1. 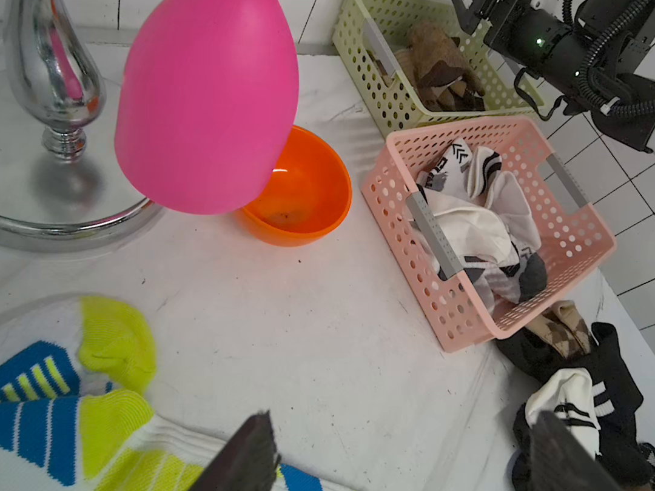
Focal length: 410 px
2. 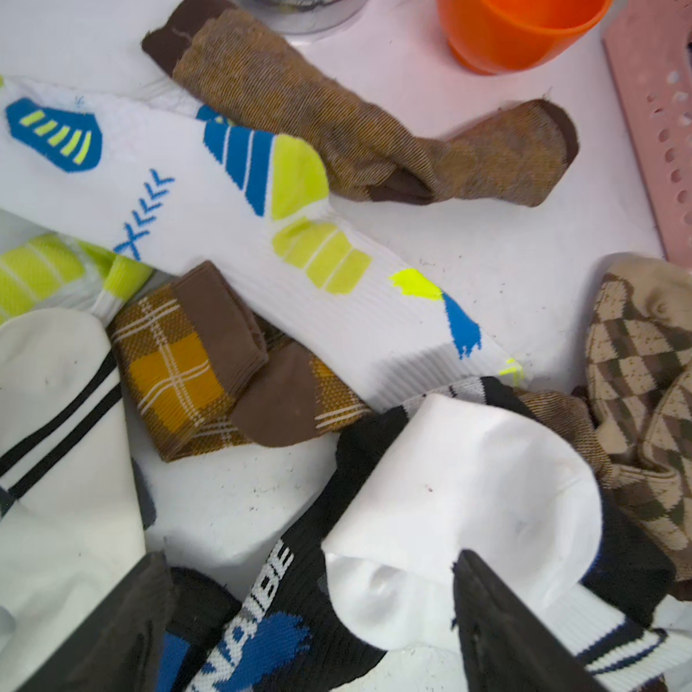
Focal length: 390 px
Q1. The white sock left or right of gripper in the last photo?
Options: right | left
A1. left

